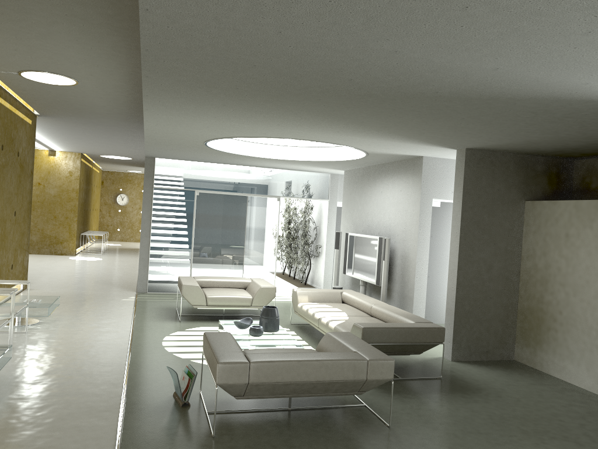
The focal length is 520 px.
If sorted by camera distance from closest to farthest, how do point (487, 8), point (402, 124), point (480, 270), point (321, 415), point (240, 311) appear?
point (487, 8), point (321, 415), point (402, 124), point (480, 270), point (240, 311)

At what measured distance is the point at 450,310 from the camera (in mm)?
6646

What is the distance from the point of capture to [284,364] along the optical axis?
4.02m

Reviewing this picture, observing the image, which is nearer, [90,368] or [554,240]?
[90,368]

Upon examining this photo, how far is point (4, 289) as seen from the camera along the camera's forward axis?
5.90 m

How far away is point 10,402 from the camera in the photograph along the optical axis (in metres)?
4.33

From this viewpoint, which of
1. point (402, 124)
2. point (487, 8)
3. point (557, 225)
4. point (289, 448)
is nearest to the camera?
point (487, 8)

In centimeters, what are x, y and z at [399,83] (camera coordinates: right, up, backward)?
(72, 101, -372)

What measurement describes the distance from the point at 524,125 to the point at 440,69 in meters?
2.01

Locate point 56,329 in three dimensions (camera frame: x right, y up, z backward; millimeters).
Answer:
(-3226, -1397, -6902)

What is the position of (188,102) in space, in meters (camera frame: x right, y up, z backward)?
(-1.03, 1.14, -4.82)

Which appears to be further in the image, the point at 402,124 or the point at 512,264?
the point at 512,264

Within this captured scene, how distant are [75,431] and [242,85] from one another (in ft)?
9.54

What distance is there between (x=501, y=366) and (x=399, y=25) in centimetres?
515

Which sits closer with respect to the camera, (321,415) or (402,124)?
(321,415)

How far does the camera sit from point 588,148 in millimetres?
5943

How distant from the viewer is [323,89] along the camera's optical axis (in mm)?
4013

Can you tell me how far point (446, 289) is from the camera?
7900 mm

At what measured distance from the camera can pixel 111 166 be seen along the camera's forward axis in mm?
21828

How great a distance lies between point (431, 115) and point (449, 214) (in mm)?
3440

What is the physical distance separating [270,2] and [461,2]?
87cm

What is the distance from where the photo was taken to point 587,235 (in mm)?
5812

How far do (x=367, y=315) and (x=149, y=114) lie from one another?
12.6ft
